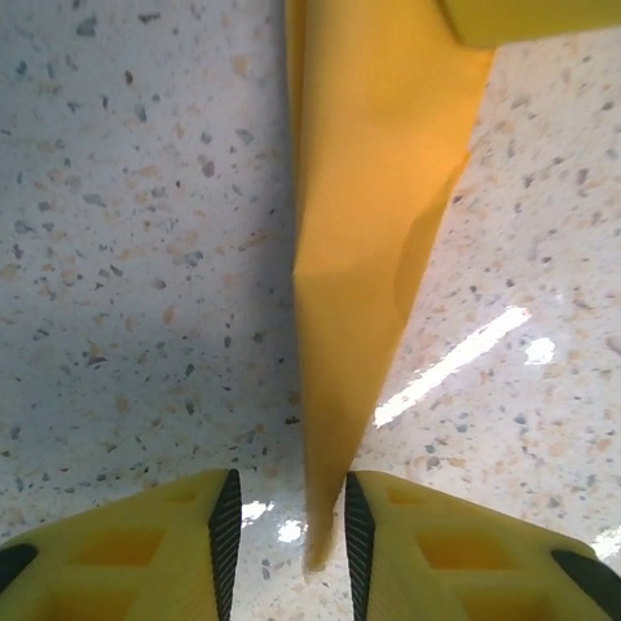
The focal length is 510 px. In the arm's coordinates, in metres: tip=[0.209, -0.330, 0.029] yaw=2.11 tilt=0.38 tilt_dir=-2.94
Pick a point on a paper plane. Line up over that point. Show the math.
Paper plane: at (370, 220)
Going straight down, the gripper lands at: (282, 454)
Gap right in the image ≈ 0.016 m
Gap up in the image ≈ 0.051 m
Image right, in the arm's axes = (cos(yaw), sin(yaw)) = (cos(2.11), sin(2.11)) = (-0.513, 0.858)
Image up, in the arm's axes = (-sin(yaw), cos(yaw)) = (-0.858, -0.513)
Move = gap right * image right + gap up * image up = 0.016 * (-0.513, 0.858) + 0.051 * (-0.858, -0.513) = (-0.052, -0.012) m
Target = tip + move = (0.209, -0.330) + (-0.052, -0.012) = (0.157, -0.342) m
Distance to move = sqrt((-0.052)^2 + (-0.012)^2) = 0.053 m
Already lined up (within 0.02 m)? 0.053 >= 0.02, so no
